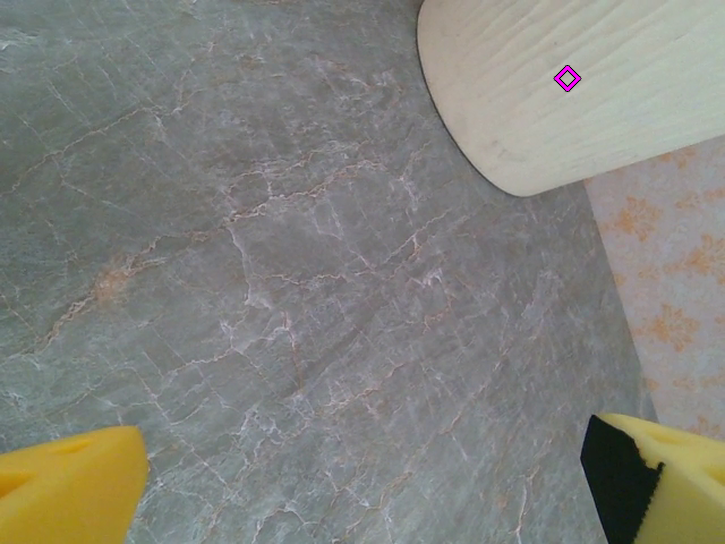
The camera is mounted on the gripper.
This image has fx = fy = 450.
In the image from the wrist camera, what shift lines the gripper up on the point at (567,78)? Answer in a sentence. The offset is 14.0 cm right and 6.0 cm up.
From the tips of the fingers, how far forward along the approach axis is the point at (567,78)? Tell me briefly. Roughly 26.7 cm ahead of the tips.
